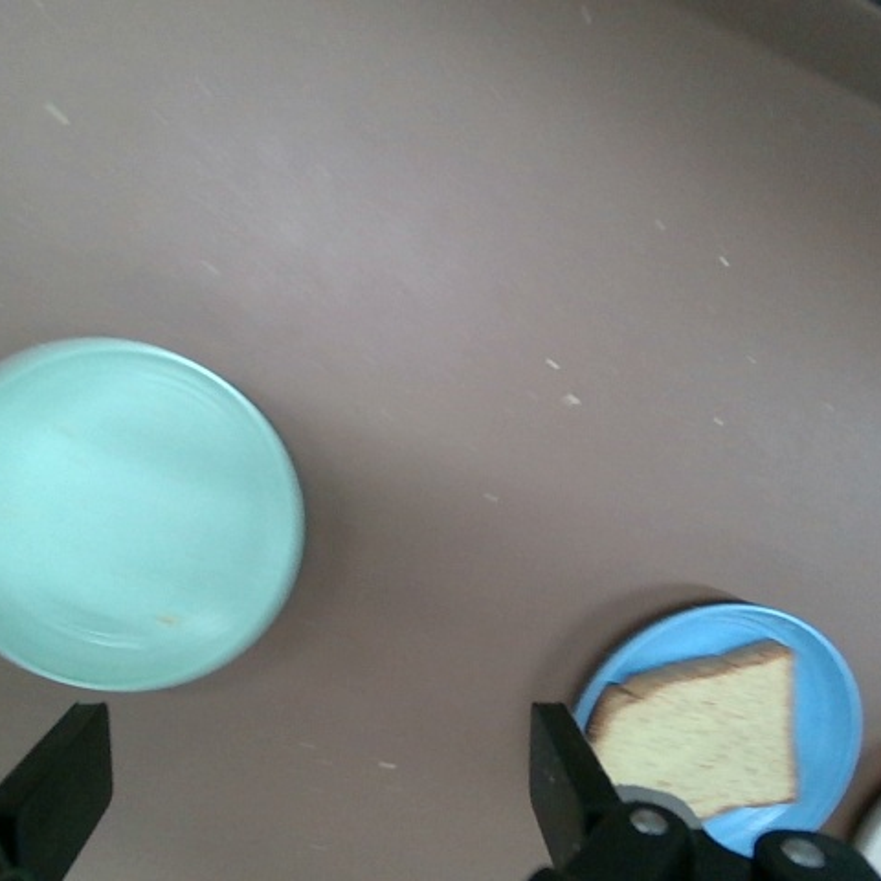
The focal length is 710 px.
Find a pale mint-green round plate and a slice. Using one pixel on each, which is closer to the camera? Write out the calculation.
Pale mint-green round plate: pixel (111, 512), depth ≈ 40.8 cm
Slice: pixel (698, 729), depth ≈ 45.6 cm
Depths: 40.8 < 45.6
Answer: pale mint-green round plate
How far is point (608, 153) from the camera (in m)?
0.405
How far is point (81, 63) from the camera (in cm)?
36.6
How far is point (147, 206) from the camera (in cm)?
38.3
